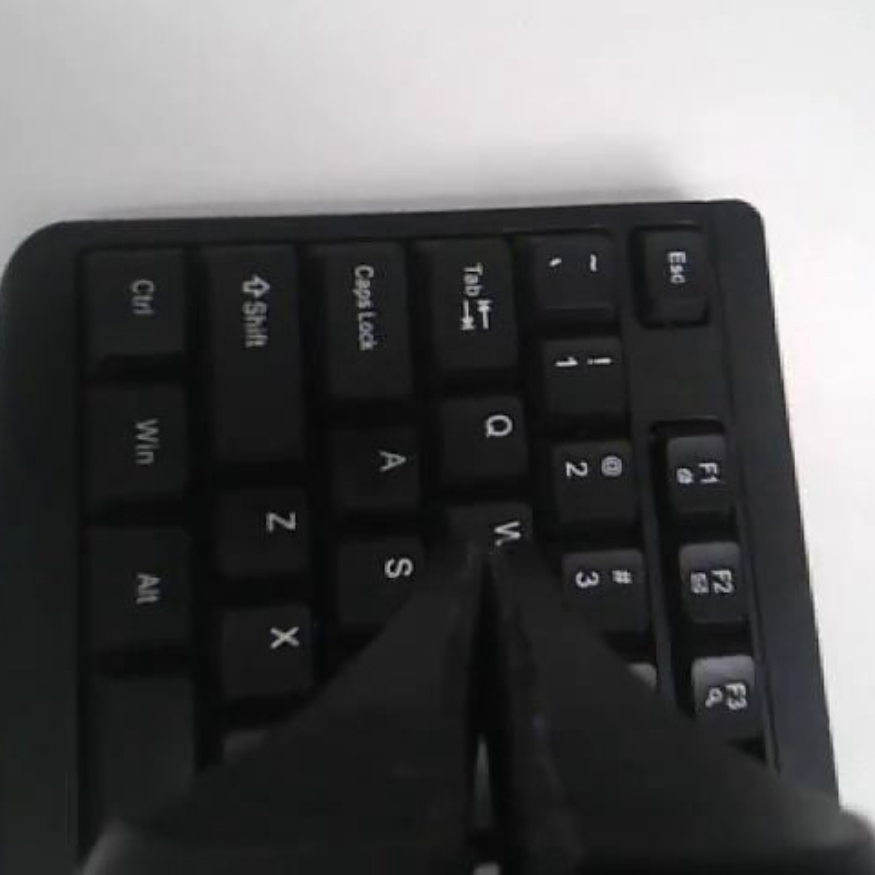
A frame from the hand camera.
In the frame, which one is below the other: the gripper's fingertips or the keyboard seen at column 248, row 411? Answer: The gripper's fingertips.
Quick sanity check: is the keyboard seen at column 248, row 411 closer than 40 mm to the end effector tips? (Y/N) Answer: N.
